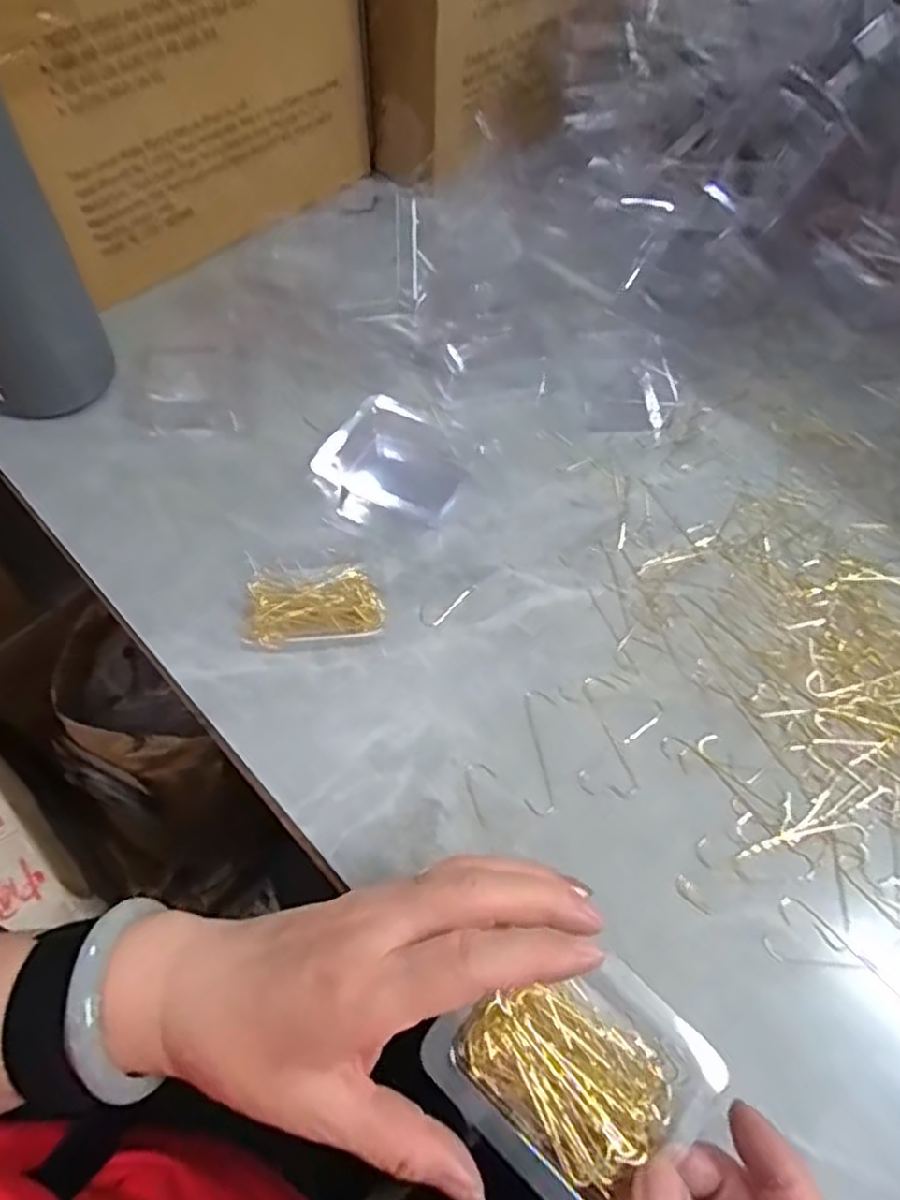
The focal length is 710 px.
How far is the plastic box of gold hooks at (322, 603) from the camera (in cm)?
38.0
